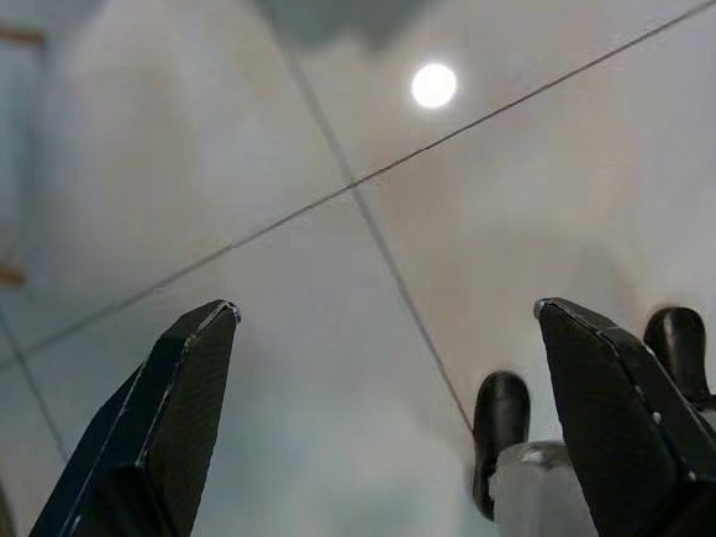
<question>camera to the point at 488,404 distance pls
Use mm. A rough figure will do. Format: JSON</question>
<answer>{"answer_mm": 649}</answer>
<question>What distance separates the point at 487,99 from the camera, in mm? A rough figure will do. Format: JSON</question>
<answer>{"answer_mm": 658}</answer>
<question>Need depth of the point at 298,259 from the camera. Use mm. A rough figure will do. Format: JSON</question>
<answer>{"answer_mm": 685}</answer>
<question>What's the depth to the point at 100,411, in mm? A rough figure will do. Format: JSON</question>
<answer>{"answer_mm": 76}</answer>
